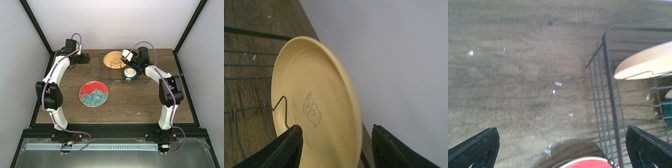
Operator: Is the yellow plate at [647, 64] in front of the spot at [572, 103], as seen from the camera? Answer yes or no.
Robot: Yes
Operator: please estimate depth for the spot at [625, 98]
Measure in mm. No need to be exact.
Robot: 330mm
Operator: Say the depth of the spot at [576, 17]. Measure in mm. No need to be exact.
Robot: 335mm
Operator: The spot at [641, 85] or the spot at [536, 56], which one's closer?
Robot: The spot at [536, 56]
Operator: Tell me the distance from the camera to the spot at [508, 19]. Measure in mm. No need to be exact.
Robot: 296mm
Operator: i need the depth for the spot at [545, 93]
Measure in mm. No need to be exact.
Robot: 288mm
